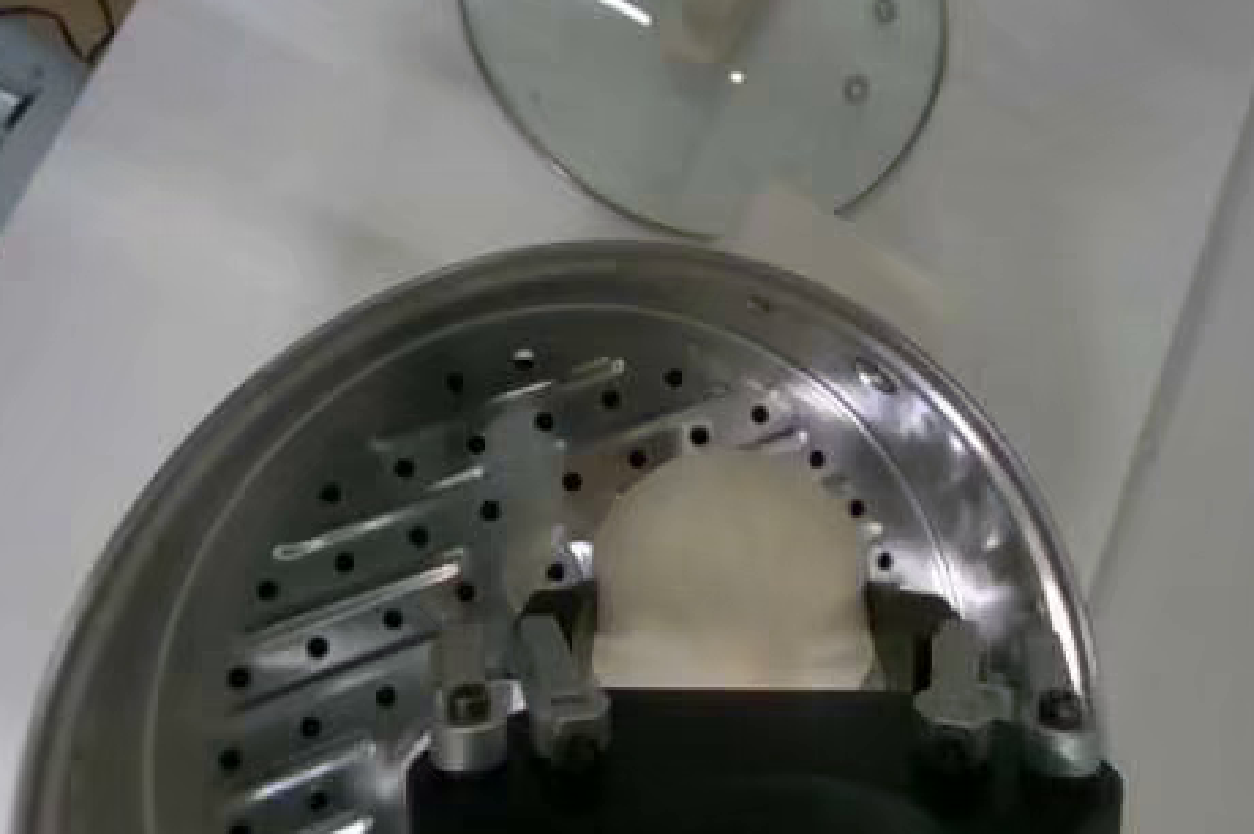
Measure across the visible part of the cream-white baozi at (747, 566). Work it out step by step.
True size ~ 6.8 cm
Edges: (595, 566), (862, 566)
Size in the image = 862 - 595 = 267 px
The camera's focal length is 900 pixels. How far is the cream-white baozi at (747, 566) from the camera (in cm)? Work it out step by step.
Distance = focal length * true size / size in the image = 900 * 6.8 / 267 = 22.9 cm
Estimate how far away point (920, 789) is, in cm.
14.1
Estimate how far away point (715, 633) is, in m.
0.22
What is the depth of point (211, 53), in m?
0.43
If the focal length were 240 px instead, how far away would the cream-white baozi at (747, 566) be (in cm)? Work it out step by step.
Distance = focal length * true size / size in the image = 240 * 6.8 / 267 = 6.1 cm
